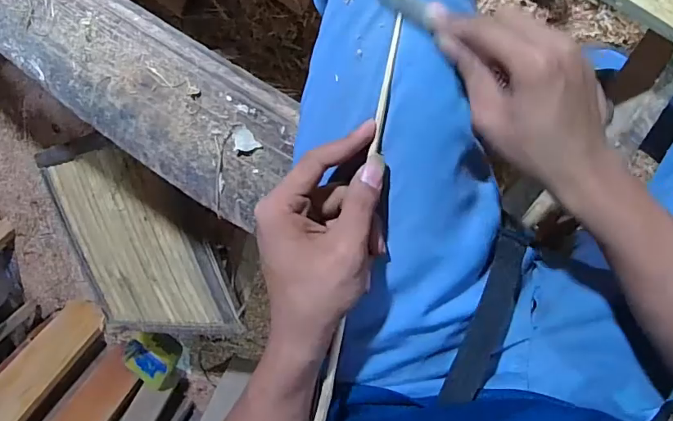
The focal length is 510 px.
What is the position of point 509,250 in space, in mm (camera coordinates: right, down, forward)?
(137, 35, 388)

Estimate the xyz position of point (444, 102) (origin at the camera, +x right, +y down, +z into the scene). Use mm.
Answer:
(74, -73, 333)

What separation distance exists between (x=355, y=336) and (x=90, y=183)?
0.703 meters

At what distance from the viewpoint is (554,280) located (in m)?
0.401

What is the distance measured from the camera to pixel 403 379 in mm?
373

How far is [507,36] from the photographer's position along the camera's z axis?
27.6cm

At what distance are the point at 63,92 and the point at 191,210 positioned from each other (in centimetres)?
32.7

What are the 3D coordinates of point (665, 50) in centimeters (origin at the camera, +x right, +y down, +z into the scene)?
(35.5, -15.8, 43.8)

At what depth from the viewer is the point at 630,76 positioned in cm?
49.2

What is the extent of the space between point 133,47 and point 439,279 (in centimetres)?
38.9

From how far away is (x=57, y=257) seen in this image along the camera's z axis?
4.310 feet

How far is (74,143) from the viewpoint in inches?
32.66

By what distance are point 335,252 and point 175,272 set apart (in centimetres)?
65.1

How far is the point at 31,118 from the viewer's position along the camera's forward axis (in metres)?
1.246

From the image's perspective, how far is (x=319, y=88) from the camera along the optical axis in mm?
354

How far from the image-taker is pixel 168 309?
92.9 cm
